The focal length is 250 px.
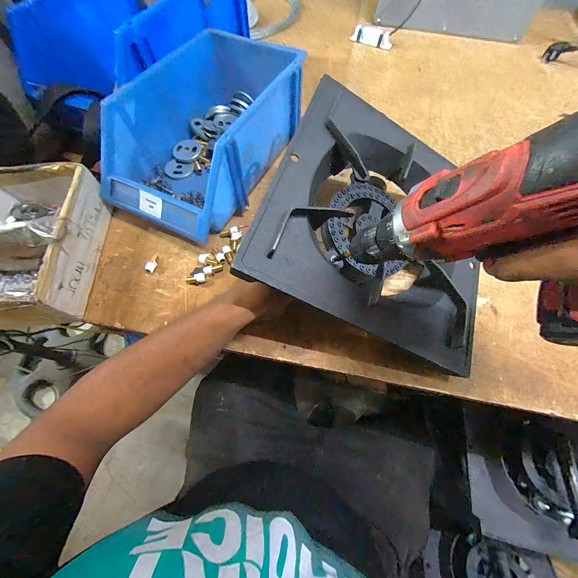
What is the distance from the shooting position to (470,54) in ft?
2.15

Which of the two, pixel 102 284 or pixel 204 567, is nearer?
pixel 204 567

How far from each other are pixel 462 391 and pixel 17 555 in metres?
0.44

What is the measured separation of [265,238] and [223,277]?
150 mm

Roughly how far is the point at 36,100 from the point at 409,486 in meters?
0.95

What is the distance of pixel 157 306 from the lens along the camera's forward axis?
344 millimetres

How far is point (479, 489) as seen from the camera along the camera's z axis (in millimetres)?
511

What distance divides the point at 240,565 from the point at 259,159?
1.527 ft

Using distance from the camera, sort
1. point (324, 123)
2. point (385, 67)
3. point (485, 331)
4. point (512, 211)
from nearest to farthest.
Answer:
point (512, 211)
point (324, 123)
point (485, 331)
point (385, 67)

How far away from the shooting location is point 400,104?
0.55 m

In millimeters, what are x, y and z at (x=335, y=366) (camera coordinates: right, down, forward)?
(59, 97, 313)

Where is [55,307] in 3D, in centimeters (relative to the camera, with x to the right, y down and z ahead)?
(-27.2, 2.1, 28.9)

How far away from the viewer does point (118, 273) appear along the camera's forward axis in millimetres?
365

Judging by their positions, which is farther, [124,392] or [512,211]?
[124,392]

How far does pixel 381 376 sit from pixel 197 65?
0.58m

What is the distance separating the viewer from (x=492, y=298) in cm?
35.4

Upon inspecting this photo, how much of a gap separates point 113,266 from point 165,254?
0.08 m

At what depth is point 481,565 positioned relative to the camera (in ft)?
1.88

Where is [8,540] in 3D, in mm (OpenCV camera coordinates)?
(-210, 189, 186)

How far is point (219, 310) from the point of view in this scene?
274 millimetres

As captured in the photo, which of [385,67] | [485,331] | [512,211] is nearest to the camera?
[512,211]

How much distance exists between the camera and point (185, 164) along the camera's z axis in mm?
447
